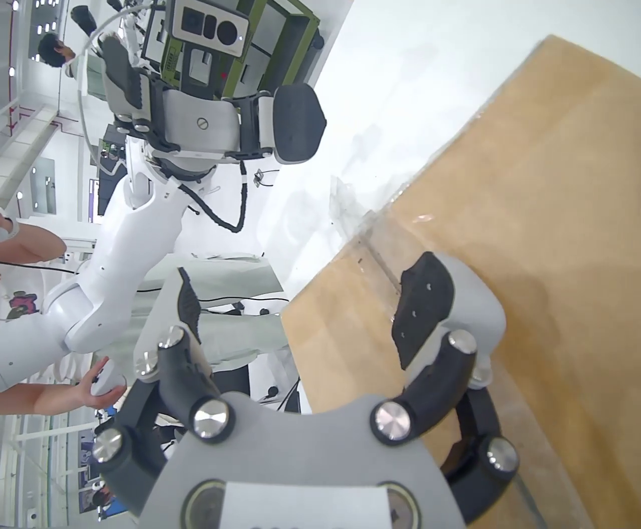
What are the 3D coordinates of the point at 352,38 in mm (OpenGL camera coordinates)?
(64, 344, -352)

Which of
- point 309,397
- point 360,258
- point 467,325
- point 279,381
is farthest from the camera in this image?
point 279,381

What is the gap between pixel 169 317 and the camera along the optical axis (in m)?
0.091

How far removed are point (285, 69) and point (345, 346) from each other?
1.660 metres

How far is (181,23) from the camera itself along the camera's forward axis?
0.564ft

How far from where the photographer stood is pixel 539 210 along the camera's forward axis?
7.8 cm

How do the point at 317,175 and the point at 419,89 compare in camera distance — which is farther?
the point at 317,175

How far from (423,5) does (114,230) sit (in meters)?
0.472

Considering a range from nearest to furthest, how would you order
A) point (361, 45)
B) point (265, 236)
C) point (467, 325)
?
point (467, 325) → point (361, 45) → point (265, 236)

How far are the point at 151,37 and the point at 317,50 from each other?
905 millimetres

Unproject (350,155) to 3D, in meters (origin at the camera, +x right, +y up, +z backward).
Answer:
(0.059, 0.154, -0.358)

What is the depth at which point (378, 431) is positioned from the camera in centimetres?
5.3

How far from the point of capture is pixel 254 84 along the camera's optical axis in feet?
4.921

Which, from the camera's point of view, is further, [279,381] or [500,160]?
[279,381]

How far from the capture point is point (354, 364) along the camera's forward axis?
0.475 feet

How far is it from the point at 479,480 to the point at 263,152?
21.2 cm

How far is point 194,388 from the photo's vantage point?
63 mm

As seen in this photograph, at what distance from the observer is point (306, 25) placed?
3.817 feet

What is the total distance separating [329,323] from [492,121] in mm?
136

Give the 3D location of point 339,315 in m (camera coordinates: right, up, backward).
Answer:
(0.017, -0.038, -0.153)

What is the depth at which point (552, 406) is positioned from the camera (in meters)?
0.075

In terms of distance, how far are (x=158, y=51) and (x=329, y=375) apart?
5.836 feet

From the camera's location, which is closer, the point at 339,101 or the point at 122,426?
the point at 122,426
